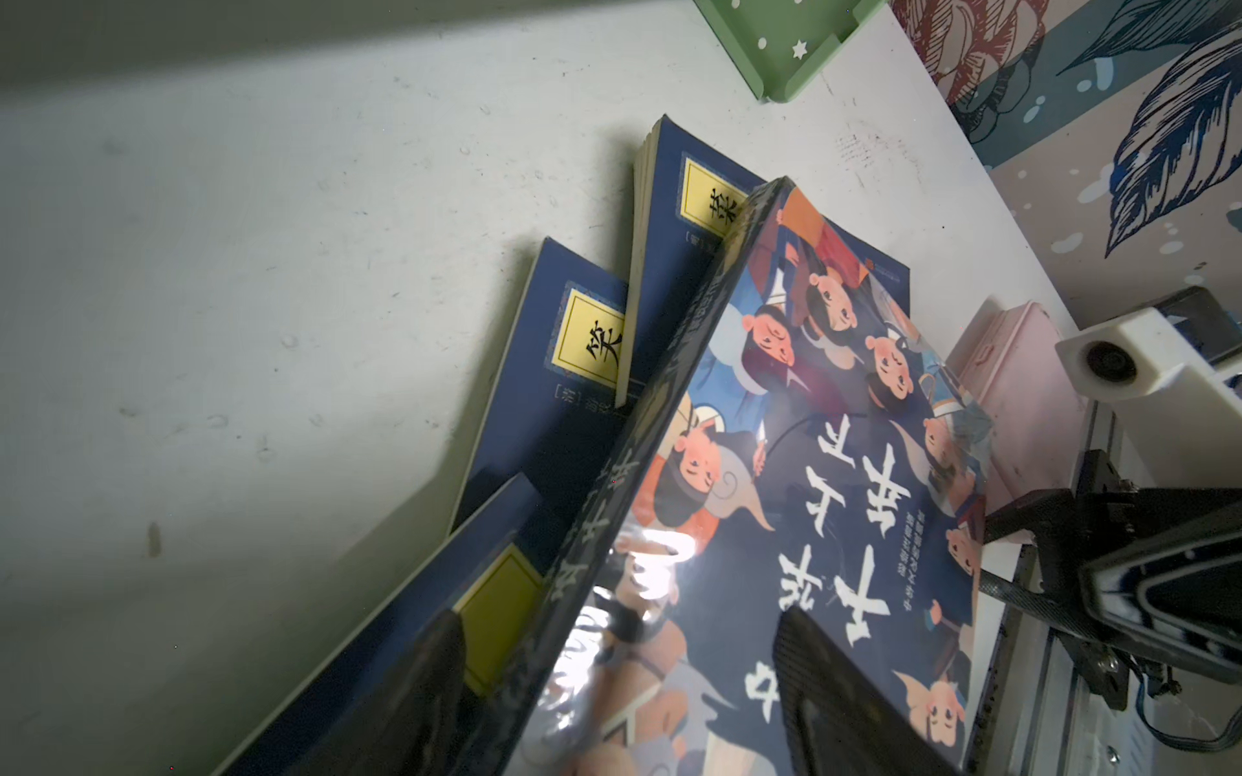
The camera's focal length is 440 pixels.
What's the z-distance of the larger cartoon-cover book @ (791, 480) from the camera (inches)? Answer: Somewhere near 6.0 inches.
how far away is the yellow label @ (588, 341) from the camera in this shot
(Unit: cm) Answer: Roughly 16.8 centimeters.
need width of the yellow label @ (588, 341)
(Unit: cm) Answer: 2.5 centimeters
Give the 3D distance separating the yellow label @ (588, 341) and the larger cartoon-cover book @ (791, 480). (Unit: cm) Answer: I'd say 8.7 centimeters.
